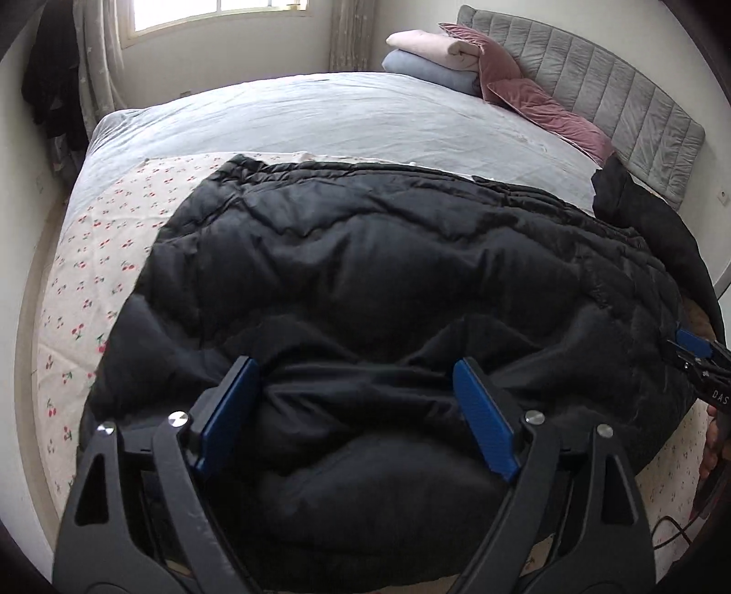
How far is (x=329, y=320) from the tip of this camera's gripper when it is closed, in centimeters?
2.6

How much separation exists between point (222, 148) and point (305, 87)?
1.892 feet

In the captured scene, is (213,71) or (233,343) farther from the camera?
(213,71)

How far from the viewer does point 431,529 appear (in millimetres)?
71

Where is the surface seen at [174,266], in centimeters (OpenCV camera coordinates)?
(-11.2, -1.7, 14.8)

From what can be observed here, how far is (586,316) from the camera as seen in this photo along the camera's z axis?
5.05 inches

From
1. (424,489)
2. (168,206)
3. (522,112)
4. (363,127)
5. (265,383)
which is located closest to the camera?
(424,489)

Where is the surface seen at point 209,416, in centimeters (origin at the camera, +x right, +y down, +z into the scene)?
(-4.3, 3.6, 6.9)

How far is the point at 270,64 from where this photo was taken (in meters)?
1.589

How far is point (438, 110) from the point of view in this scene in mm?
681

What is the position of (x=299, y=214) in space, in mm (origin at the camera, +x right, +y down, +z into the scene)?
(-35, -50, 170)

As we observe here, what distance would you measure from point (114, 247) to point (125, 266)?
4.5 cm

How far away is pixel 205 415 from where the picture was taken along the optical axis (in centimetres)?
6.9

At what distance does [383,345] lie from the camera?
13.3 cm

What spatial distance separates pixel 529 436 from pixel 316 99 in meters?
0.822

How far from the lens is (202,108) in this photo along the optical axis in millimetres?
587

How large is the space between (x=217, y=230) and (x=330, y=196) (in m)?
0.078

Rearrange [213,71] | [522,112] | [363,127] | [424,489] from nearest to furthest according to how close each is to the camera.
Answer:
[424,489] < [363,127] < [522,112] < [213,71]

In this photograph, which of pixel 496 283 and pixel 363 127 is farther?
pixel 363 127

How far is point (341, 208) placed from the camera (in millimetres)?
173

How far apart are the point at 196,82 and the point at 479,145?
2025 mm

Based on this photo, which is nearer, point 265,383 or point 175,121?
point 265,383

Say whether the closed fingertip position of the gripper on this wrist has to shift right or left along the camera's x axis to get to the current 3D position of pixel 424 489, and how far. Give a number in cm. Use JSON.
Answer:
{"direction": "right", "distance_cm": 2.6}

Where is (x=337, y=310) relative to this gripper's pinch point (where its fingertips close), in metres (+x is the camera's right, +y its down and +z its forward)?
(-0.008, -0.027, 0.007)

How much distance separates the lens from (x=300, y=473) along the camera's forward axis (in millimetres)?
94

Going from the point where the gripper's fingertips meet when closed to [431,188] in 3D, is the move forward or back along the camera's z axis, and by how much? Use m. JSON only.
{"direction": "forward", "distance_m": 0.075}

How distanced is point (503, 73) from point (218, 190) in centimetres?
161.9
